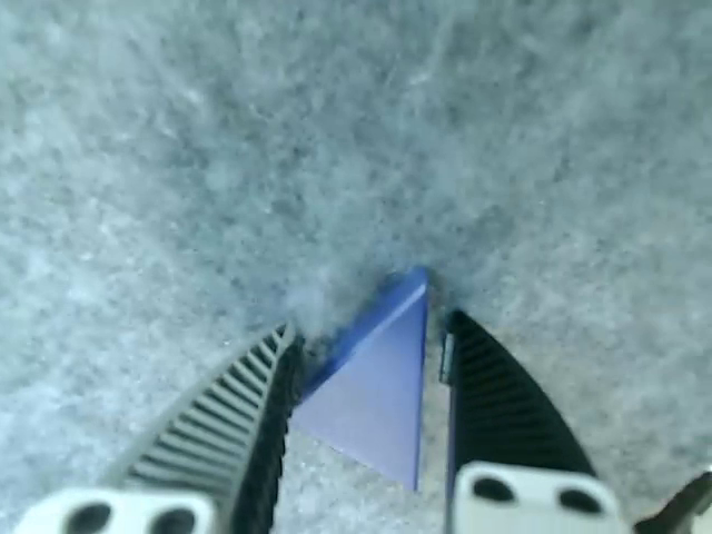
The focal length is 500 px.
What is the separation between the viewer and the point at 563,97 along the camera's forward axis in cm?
8.8

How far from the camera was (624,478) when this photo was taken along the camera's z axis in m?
0.15

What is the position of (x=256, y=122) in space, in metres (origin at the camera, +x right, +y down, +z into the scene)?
(-0.015, -0.023, 0.084)

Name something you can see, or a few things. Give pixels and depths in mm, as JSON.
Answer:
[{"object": "violet-blue triangle", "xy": [379, 389], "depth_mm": 109}, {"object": "grey carpet", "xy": [223, 135], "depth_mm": 84}]

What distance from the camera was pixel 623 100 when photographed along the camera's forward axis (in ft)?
0.30

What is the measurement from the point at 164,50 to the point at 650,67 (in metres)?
0.08

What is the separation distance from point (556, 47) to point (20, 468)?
0.467 ft

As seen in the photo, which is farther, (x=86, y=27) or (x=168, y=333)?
(x=168, y=333)

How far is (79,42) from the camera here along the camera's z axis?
0.07 meters

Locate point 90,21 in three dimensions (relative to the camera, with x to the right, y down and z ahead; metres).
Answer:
(-0.036, -0.034, 0.073)

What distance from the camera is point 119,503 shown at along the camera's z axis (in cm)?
7.1

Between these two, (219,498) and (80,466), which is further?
(80,466)

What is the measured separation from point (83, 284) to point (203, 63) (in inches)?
1.85

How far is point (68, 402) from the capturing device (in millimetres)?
109

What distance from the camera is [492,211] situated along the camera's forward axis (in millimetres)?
97

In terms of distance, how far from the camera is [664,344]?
4.84 inches

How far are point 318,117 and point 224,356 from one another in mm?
54
